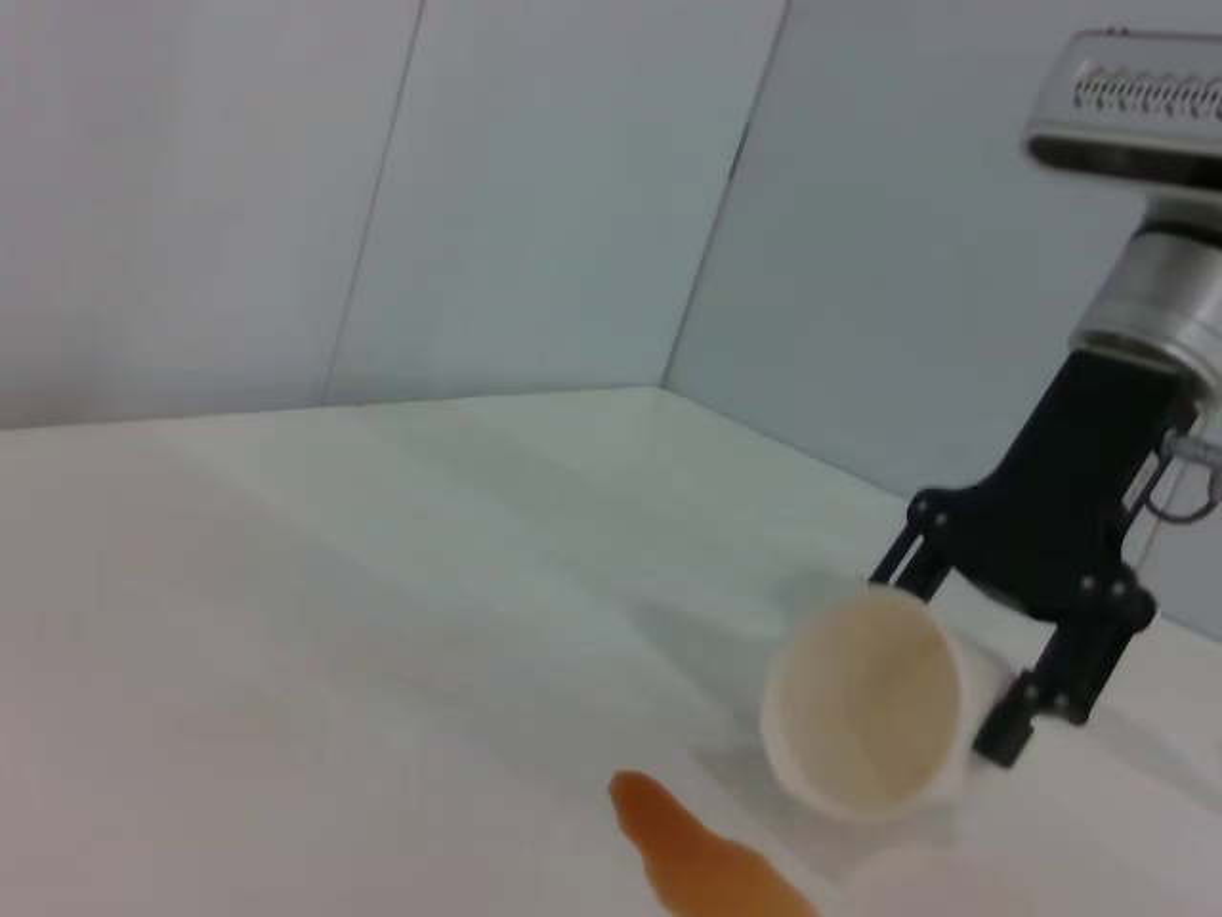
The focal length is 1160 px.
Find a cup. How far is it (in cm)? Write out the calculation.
Pixel: (881, 698)
Edge pixels: (828, 814), (922, 603)
Size in the image = √((922 - 828)² + (814 - 603)²) = 231 px
Physical size ≈ 8.0 cm
Depth = focal length × physical size / size in the image = 1160 × 8.0 / 231 = 40.2 cm
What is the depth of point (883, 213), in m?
0.87
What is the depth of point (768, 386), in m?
0.94
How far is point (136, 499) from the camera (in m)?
0.45
